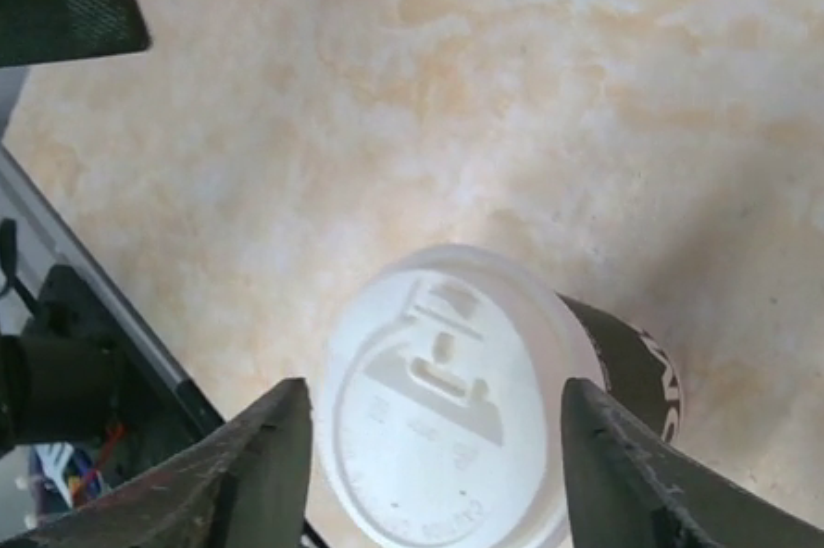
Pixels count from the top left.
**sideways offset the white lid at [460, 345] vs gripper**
right by 5 mm

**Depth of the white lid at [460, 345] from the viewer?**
around 207 mm

